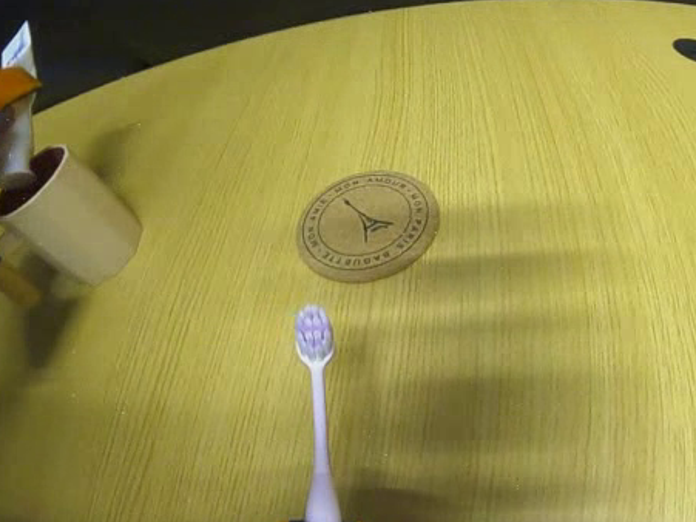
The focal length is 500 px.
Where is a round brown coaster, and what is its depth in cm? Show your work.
Pixel: (366, 232)
Endpoints: (299, 249), (435, 204)
Size in pixels = sqrt((435 - 299)**2 + (249 - 204)**2) = 143 px
Physical size ~ 9.4 cm
Distance = focal length * physical size / size in pixels = 500 * 9.4 / 143 = 32.9 cm
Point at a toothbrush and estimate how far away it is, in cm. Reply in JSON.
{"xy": [310, 325], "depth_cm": 18.3}
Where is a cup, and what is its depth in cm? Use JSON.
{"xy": [77, 224], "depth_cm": 32.9}
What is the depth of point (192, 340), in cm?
31.4
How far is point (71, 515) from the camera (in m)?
0.28
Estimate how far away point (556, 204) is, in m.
0.27
